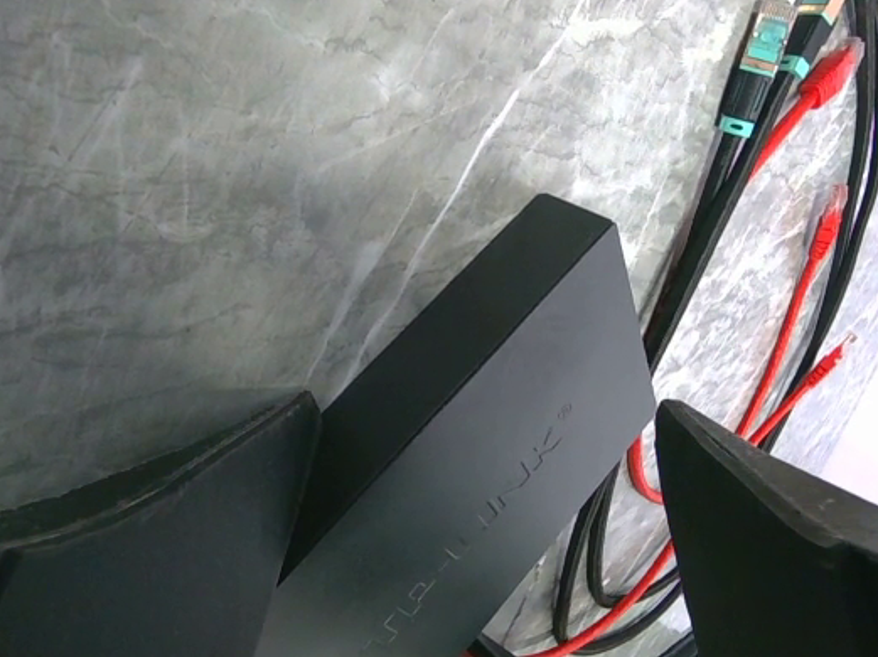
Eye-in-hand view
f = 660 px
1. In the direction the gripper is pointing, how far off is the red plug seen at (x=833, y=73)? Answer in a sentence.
Projected onto the approach axis, the distance from the fingertips to the red plug seen at (x=833, y=73) comes to 175 mm.
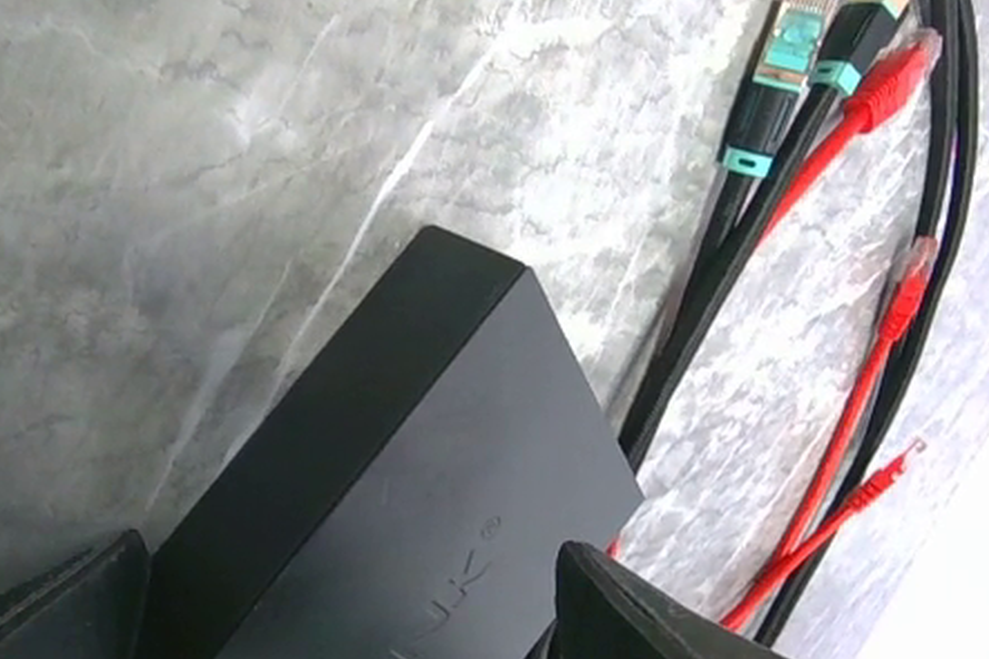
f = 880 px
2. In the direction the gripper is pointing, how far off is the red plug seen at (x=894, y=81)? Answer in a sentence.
Projected onto the approach axis, the distance from the fingertips to the red plug seen at (x=894, y=81) comes to 164 mm.
